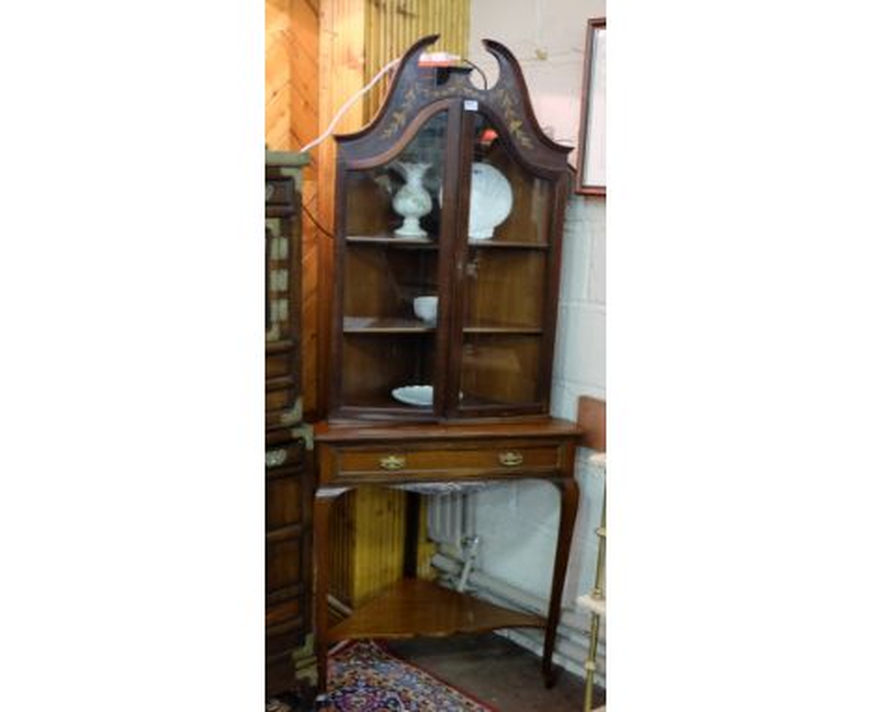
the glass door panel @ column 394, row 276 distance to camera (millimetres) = 4033
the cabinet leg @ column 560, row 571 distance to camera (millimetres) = 4095
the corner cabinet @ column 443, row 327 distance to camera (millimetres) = 3990
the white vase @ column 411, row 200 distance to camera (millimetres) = 3971
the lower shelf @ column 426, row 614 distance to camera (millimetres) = 4297
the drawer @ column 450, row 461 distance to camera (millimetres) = 3963
